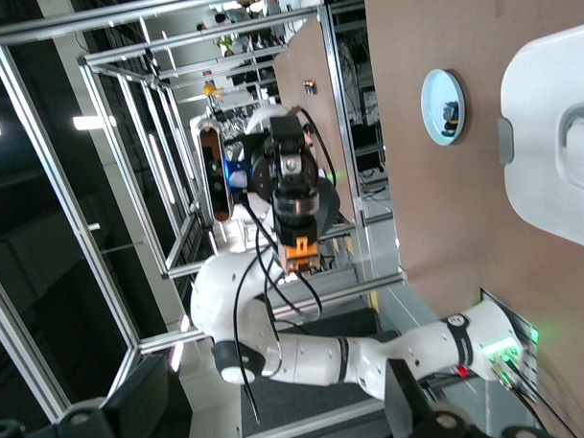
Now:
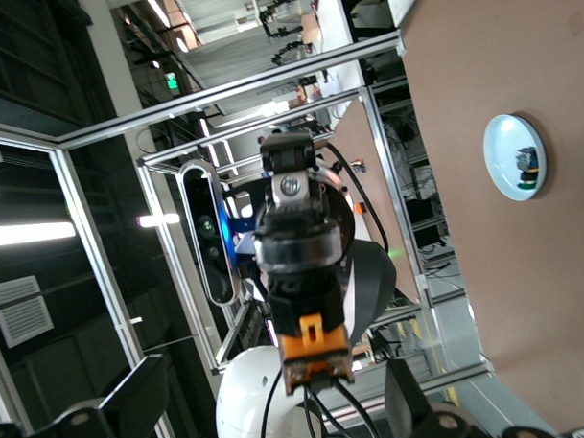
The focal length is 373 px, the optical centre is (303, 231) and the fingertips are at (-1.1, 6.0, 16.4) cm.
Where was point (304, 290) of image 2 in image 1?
[300, 225]
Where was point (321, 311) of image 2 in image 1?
[307, 235]
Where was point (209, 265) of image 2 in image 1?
[213, 196]
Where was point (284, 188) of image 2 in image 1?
[288, 165]
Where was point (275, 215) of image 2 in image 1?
[286, 185]
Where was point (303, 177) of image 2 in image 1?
[299, 159]
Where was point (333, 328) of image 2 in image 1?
[311, 243]
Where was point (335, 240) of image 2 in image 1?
[316, 200]
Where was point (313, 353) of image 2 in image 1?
[301, 255]
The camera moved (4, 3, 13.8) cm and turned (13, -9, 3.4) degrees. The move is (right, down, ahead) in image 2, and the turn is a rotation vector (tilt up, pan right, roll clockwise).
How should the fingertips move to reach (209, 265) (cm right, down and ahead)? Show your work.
Match in image 1: (213, 196)
Lens distortion: small
Without the rotation = (213, 196) rotated by (-13, 9, -3.4) degrees = (274, 285)
Shift in x = 274 - 209 = 65 px
Pixels from centre = 274 - 303 = -29 px
Depth = (focal length × move right - pixels from centre × move ahead) / shift = (373 × 4 - (-29) × 13.8) / 65 = (1492 - (-400.2)) / 65 = 1892.2 / 65 = 29.1 cm
Right of the camera = (x - centre x) × depth / focal length = (209 - 303) × 29.1 / 373 = -7.3 cm
Down from the camera = (y - centre y) × depth / focal length = (265 - 231) × 29.1 / 373 = 2.7 cm
Offset = (right, down, depth) - fingertips = (-7.3, 2.7, 29.1) - (-1.1, 6.0, 16.4) = (-6.2, -3.3, 12.7) cm
Between the fingers? no
